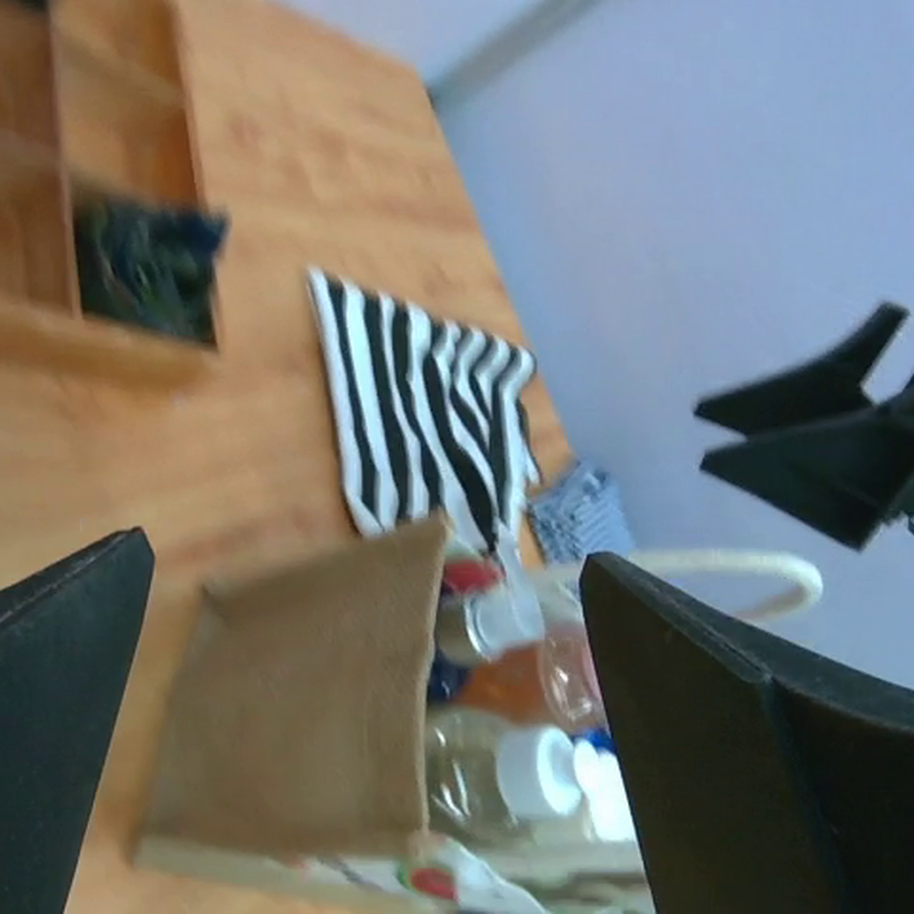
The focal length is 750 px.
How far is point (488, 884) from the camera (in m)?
0.263
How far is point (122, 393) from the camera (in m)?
0.399
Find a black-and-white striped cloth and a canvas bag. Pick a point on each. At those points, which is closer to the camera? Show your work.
Black-and-white striped cloth: at (427, 410), depth: about 61.4 cm
Canvas bag: at (298, 705), depth: about 30.2 cm
Compare the depths: 30.2 < 61.4
Closer to the camera: canvas bag
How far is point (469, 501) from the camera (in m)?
0.586
